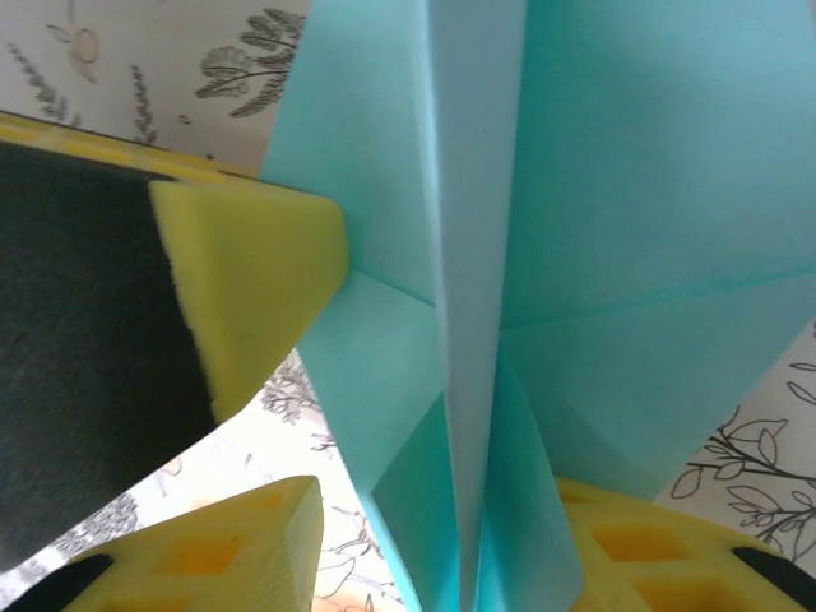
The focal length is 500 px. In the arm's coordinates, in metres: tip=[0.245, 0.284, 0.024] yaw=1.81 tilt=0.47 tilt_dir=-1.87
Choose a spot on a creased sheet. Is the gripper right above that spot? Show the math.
Creased sheet: at (638, 191)
Where the gripper would land: (418, 495)
Gap right in the picture ≈ 0.034 m
Gap up in the picture ≈ 0.055 m
Picture right, in the arm's axes = (cos(yaw), sin(yaw)) = (cos(1.81), sin(1.81)) = (-0.237, 0.972)
Picture up, in the arm's axes = (-sin(yaw), cos(yaw)) = (-0.972, -0.237)
Move = gap right × picture right + gap up × picture up = 0.034 × (-0.237, 0.972) + 0.055 × (-0.972, -0.237) = (-0.062, 0.020) m
New position = tip + move = (0.245, 0.284) + (-0.062, 0.020) = (0.183, 0.304) m
Length of the move = √((-0.062)² + 0.020²) = 0.065 m
Lined up (within 0.02 m)? 0.065 ≥ 0.02, so no
